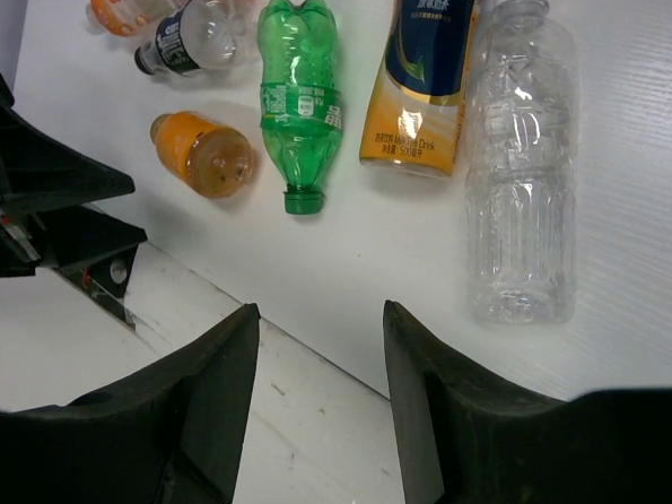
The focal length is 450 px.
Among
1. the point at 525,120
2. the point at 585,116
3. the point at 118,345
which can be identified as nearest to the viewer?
the point at 525,120

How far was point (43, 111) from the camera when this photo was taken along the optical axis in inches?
24.11

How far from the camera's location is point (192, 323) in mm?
468

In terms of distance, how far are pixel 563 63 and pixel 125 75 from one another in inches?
18.27

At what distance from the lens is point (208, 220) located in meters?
0.451

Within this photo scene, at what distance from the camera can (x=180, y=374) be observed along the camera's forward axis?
0.086 m

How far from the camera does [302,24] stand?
323 millimetres

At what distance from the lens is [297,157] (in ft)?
1.135

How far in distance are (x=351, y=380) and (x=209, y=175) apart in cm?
20.9

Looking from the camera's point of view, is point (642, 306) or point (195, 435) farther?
point (642, 306)

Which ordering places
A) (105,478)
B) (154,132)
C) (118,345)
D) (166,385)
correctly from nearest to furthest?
(105,478)
(166,385)
(154,132)
(118,345)

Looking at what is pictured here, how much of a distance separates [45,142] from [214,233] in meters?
0.166

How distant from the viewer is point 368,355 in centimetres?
36.1

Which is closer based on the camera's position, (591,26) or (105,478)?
(105,478)

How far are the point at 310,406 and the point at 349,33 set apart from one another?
1.038 feet

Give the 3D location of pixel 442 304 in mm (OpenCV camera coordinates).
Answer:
(78, 39, 328)

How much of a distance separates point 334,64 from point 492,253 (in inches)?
7.35

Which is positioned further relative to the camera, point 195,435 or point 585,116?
point 585,116

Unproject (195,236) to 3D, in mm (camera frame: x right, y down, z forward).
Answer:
(-145, -16, 462)

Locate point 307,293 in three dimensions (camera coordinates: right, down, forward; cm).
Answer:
(-2.5, 3.6, 39.0)

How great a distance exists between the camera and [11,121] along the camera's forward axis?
0.313 metres

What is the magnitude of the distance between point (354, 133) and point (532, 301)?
0.185 metres

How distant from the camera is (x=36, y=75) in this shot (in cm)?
61.9
